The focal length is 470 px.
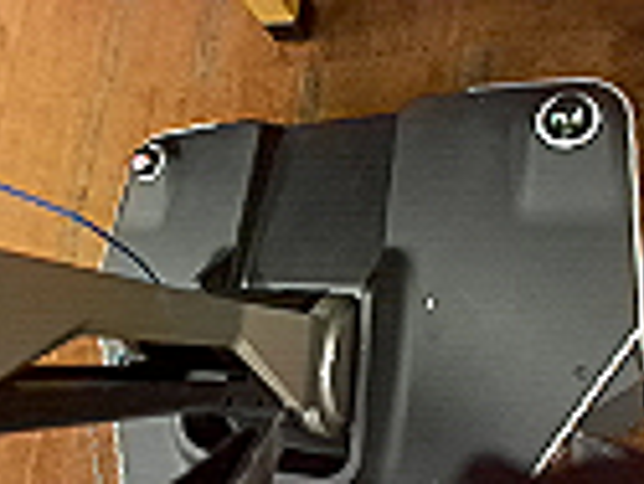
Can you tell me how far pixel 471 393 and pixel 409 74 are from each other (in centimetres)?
59.7

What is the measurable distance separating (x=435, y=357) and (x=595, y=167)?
0.217 m

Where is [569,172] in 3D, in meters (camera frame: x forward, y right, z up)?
(0.398, 0.219, 0.062)

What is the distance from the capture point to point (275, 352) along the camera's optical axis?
33.5 centimetres

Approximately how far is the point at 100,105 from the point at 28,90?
1.062 ft

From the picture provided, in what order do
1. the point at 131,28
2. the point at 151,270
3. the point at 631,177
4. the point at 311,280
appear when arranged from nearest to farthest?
1. the point at 631,177
2. the point at 311,280
3. the point at 151,270
4. the point at 131,28

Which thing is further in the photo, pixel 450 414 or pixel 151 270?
pixel 151 270

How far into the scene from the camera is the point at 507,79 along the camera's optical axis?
721 millimetres

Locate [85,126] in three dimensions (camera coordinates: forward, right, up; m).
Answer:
(1.202, -0.586, 0.289)

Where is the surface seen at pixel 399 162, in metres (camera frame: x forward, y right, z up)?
(0.474, 0.080, 0.082)

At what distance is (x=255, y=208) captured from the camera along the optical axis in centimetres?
57.5

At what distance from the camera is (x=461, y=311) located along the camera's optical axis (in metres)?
0.401

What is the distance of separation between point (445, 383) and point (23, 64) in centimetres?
151.5

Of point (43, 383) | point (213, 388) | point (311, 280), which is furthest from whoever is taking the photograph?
point (311, 280)

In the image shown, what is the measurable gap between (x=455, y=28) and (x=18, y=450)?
4.148 feet

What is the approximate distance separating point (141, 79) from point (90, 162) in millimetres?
236

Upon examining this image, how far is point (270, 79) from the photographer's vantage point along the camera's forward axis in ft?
3.101

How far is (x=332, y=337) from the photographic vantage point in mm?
374

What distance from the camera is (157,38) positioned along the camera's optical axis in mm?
1134

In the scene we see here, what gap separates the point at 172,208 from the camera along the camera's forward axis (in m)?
0.620

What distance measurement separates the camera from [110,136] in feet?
3.762

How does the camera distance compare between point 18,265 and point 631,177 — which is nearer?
point 18,265

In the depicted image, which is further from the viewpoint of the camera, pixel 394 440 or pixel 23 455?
pixel 23 455
